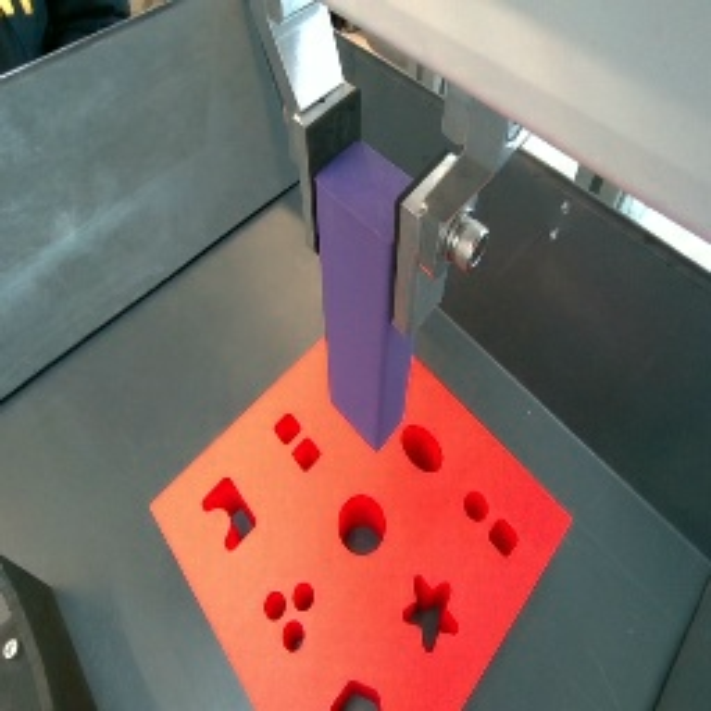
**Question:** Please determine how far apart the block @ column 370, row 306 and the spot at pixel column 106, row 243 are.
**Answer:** Around 17.4 in

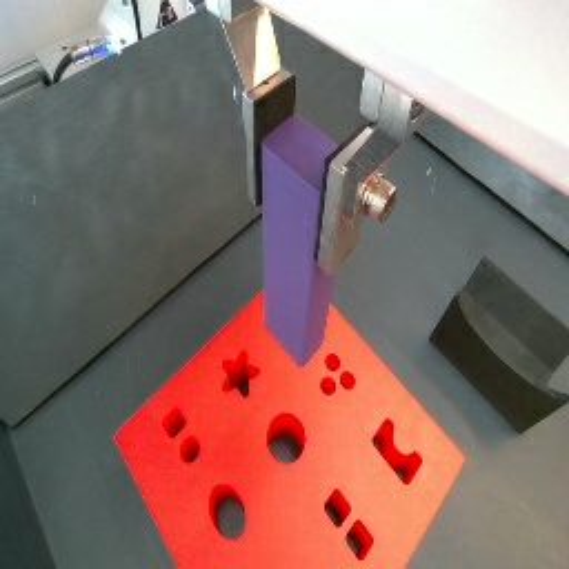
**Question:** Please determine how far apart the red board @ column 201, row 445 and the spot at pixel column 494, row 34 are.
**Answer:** Around 12.1 in

